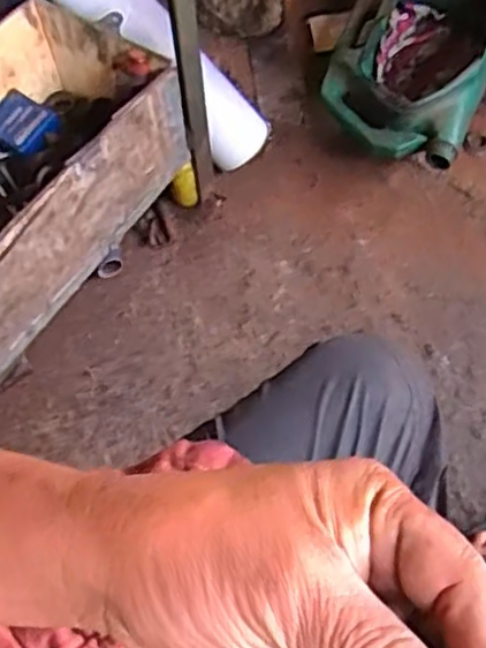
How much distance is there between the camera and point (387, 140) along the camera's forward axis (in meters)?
1.05

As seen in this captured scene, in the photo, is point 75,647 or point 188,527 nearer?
point 188,527

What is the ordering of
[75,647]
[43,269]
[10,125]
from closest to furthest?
1. [75,647]
2. [43,269]
3. [10,125]

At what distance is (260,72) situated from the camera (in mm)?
1217

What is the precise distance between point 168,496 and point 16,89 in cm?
84.0

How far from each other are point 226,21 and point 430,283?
21.03 inches

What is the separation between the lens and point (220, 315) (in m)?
1.07

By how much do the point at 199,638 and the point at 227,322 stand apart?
2.810 ft

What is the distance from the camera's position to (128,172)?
2.916 ft

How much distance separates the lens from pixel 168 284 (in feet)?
3.59

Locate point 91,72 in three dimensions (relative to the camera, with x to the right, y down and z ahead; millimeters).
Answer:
(-181, -306, 964)

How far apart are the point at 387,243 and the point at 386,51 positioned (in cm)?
31.7

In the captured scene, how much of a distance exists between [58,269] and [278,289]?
32.8cm

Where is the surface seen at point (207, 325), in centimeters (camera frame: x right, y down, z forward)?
(-4.6, 0.3, 105.9)

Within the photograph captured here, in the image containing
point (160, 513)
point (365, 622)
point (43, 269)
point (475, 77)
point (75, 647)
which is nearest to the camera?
point (365, 622)

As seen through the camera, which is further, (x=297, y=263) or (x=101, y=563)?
(x=297, y=263)

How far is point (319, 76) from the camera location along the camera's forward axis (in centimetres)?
116.6

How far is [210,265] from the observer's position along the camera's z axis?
3.646 feet

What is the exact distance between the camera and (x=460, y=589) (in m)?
0.20

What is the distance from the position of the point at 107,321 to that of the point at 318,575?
88.7 cm

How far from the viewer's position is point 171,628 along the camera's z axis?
21.0 cm

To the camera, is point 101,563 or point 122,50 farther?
point 122,50

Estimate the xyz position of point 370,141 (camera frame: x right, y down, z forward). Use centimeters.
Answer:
(18.1, -25.8, 107.9)
